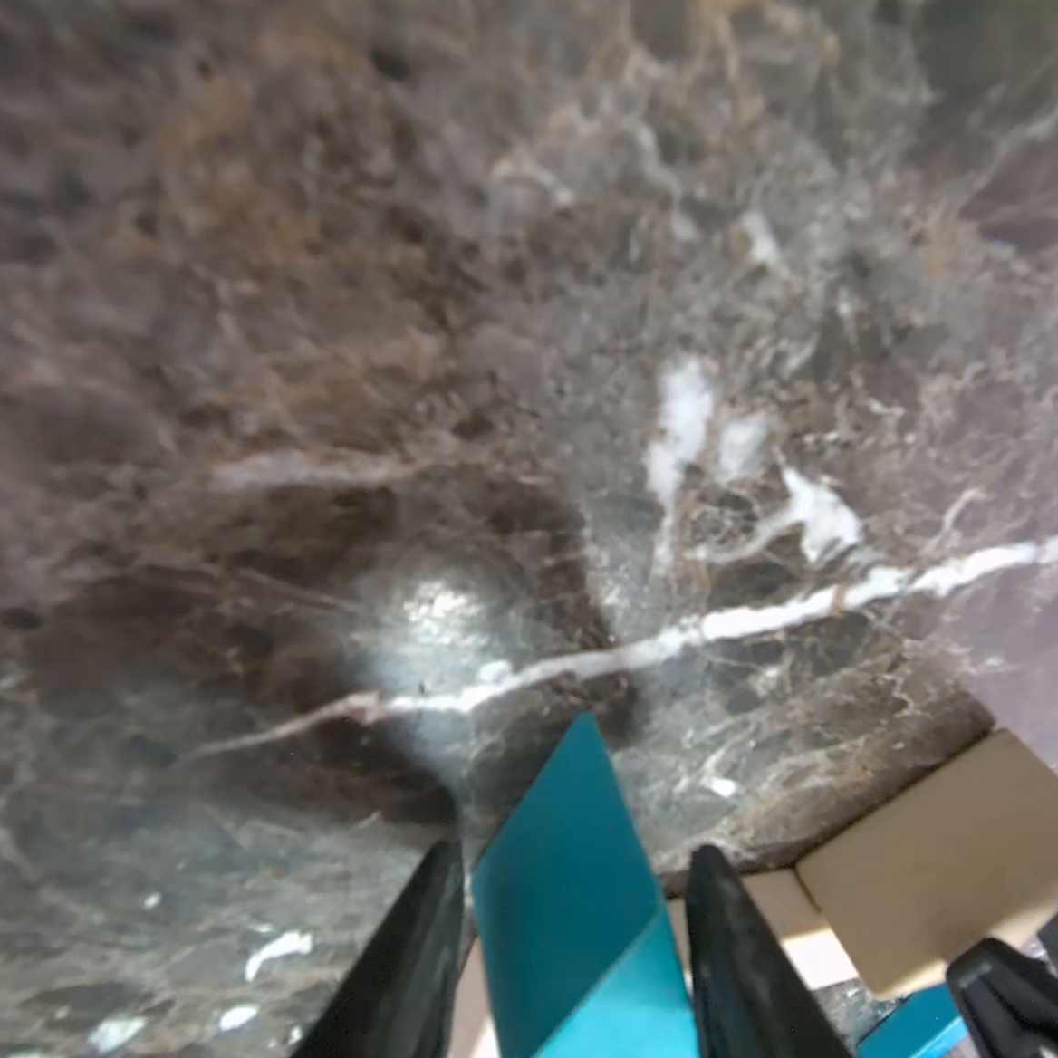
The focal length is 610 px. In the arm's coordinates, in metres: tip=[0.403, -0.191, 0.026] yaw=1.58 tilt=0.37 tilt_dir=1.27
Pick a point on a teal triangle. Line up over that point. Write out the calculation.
Teal triangle: pixel (628, 1032)
Going straight down, the gripper lands at: (576, 881)
Offset right in the image ≈ 0.000 m
Offset up in the image ≈ -0.002 m
Image right, in the arm's axes = (cos(yaw), sin(yaw)) = (cos(1.58), sin(1.58)) = (-0.009, 1.000)
Image up, in the arm's axes = (-sin(yaw), cos(yaw)) = (-1.000, -0.009)
Move = offset right * image right + offset up * image up = 0.000 * (-0.009, 1.000) + (-0.002) * (-1.000, -0.009) = (0.002, 0.000) m
Goal = tip + move = (0.403, -0.191) + (0.002, 0.000) = (0.405, -0.191) m
Length of the move = sqrt(0.002^2 + 0.000^2) = 0.002 m
Lined up before the move (within 0.02 m)? 0.002 < 0.02, so yes
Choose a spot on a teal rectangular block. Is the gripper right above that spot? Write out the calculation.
Teal rectangular block: pixel (586, 881)
Going straight down, the gripper lands at: (576, 881)
Offset right in the image ≈ -0.001 m
Offset up in the image ≈ 0.011 m
Image right, in the arm's axes = (cos(yaw), sin(yaw)) = (cos(1.58), sin(1.58)) = (-0.009, 1.000)
Image up, in the arm's axes = (-sin(yaw), cos(yaw)) = (-1.000, -0.009)
Move = offset right * image right + offset up * image up = -0.001 * (-0.009, 1.000) + 0.011 * (-1.000, -0.009) = (-0.011, -0.001) m
Goal = tip + move = (0.403, -0.191) + (-0.011, -0.001) = (0.392, -0.192) m
Length of the move = sqrt((-0.011)^2 + (-0.001)^2) = 0.011 m
Lined up (within 0.02 m)? 0.011 < 0.02, so yes
